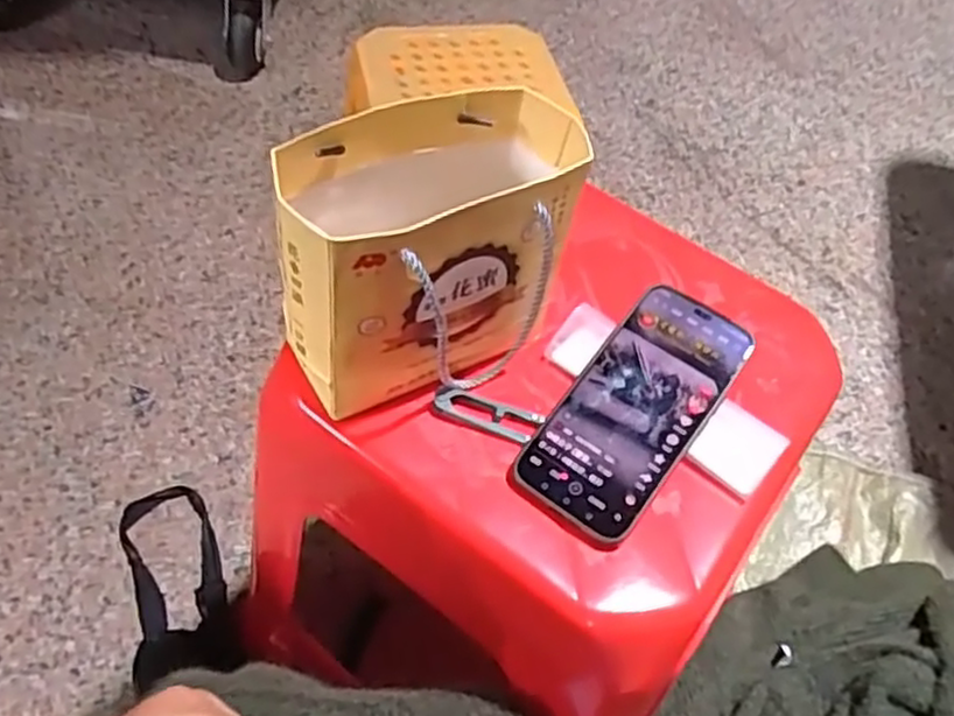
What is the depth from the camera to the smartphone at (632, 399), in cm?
48.5
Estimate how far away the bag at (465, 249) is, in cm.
47.1
